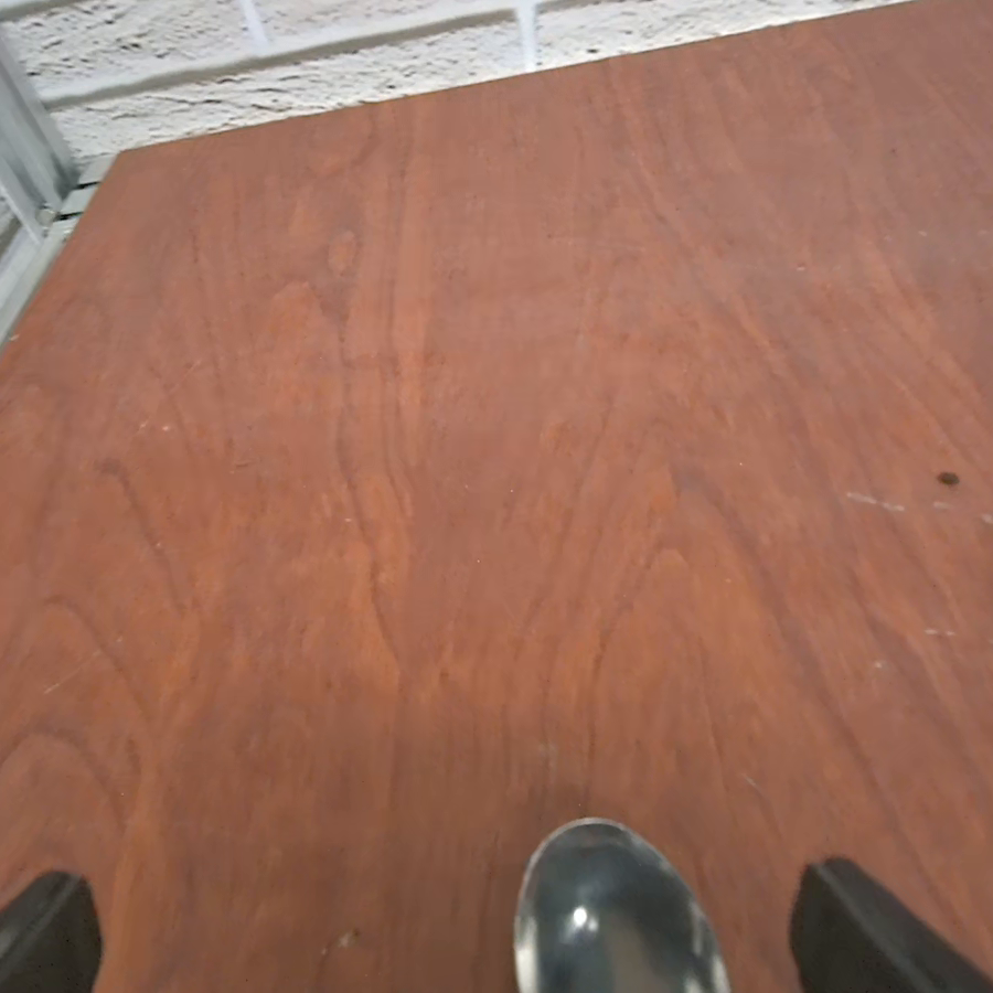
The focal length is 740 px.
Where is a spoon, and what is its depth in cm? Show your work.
Location: (626, 992)
Opposite edges: (515, 964), (723, 964)
Size in pixels = 723 - 515 = 208 px
Real size ≈ 3.4 cm
Distance from the camera = focal length * real size / size in pixels = 740 * 3.4 / 208 = 12.1 cm
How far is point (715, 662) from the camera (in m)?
0.168
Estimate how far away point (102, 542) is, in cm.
23.1
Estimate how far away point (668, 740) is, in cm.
15.9
